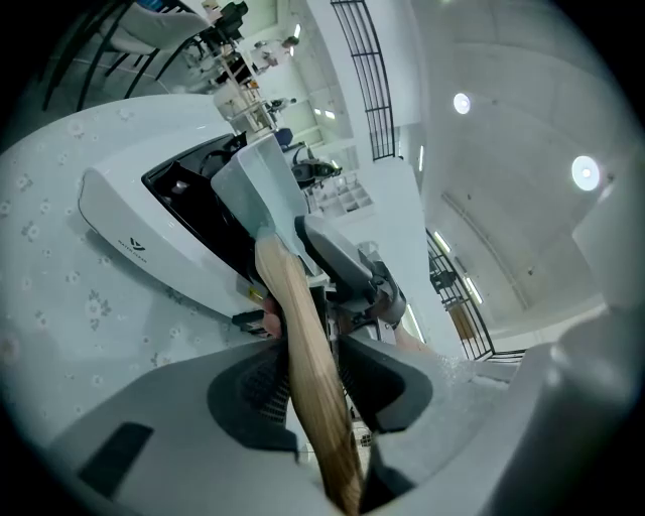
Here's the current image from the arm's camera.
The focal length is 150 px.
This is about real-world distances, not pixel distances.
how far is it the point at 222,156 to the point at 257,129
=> 4.05m
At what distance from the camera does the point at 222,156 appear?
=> 0.16m
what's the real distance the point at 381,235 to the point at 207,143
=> 2.77m
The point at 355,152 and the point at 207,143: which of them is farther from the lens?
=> the point at 355,152
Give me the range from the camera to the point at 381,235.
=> 2.60m
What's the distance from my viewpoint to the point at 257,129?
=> 2.72m
